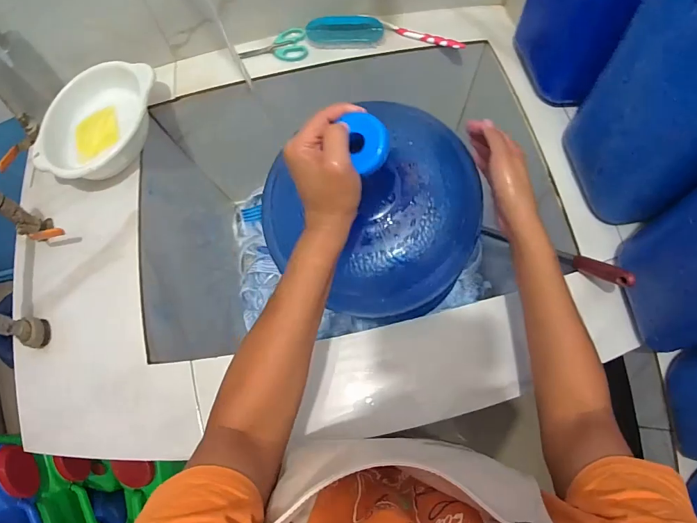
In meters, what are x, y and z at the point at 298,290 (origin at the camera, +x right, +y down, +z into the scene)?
(-0.041, 0.024, 0.353)

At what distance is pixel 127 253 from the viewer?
55.3 cm

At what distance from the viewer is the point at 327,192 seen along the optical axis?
0.34m

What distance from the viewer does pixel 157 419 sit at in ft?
1.63

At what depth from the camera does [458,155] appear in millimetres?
467

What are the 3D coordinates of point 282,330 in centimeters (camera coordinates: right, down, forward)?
(-5.4, 5.7, 34.5)

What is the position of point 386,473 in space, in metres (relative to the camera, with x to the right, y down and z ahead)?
(0.030, 0.181, 0.331)

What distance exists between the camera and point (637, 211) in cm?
44.9

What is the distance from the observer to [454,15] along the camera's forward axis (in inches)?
24.69

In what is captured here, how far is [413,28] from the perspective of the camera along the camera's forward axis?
61.3 centimetres

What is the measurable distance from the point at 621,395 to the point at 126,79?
90.9 cm

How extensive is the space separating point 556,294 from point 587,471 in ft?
0.57

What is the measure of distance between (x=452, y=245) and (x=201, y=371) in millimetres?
337

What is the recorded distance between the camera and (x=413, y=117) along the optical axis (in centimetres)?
47.4

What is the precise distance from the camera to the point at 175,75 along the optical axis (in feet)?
2.08
